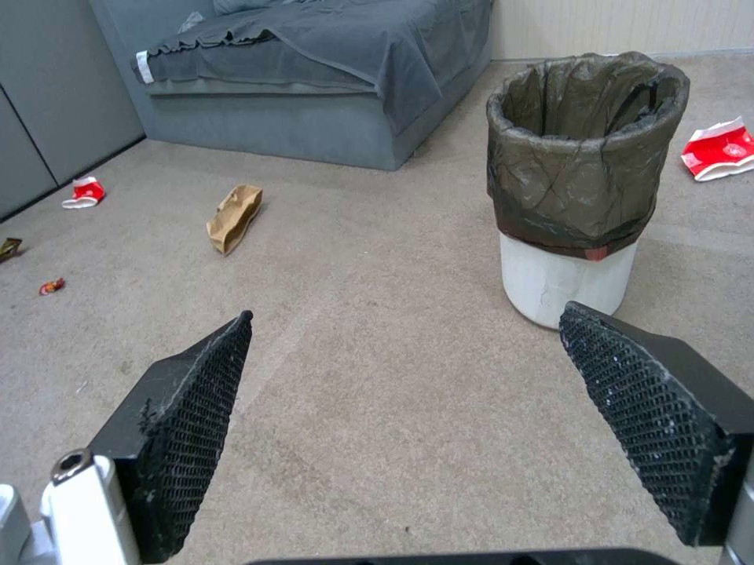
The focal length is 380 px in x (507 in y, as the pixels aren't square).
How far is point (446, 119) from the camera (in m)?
1.31
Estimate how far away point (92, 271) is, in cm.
107.0
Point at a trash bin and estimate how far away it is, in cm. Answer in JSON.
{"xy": [569, 283], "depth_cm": 58.5}
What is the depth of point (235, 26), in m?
1.27
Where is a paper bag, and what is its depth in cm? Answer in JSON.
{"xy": [232, 217], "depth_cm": 106.2}
